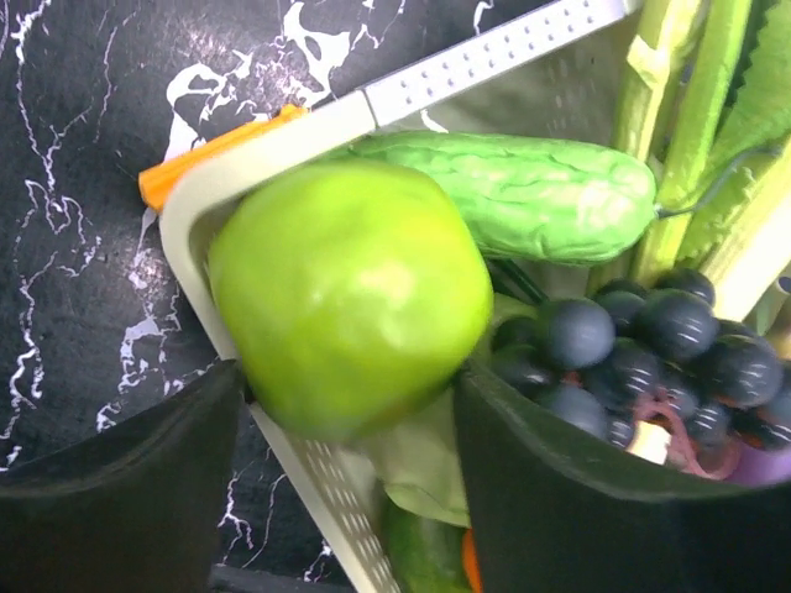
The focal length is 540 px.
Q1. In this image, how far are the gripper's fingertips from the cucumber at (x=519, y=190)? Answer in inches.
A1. 2.9 inches

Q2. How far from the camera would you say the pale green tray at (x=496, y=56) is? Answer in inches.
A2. 5.7 inches

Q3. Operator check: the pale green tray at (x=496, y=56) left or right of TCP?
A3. right

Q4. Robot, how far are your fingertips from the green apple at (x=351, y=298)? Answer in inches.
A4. 1.6 inches

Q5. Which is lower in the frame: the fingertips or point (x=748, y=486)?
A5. point (x=748, y=486)

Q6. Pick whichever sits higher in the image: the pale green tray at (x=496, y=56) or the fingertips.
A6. the pale green tray at (x=496, y=56)

